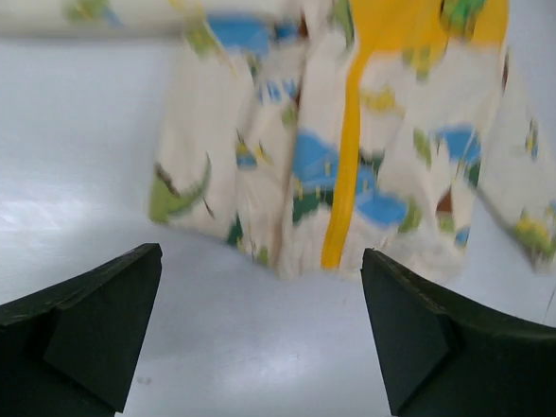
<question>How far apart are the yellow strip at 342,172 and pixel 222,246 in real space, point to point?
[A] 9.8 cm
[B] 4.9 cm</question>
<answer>A</answer>
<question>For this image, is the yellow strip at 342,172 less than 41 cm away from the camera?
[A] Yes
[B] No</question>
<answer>A</answer>
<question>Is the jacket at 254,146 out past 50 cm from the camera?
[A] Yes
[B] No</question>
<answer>B</answer>
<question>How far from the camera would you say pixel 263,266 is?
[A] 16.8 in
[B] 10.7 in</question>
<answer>B</answer>
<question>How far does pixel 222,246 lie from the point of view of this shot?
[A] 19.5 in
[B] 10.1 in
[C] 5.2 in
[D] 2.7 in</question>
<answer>B</answer>
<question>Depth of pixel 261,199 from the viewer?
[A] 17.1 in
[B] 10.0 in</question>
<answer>B</answer>
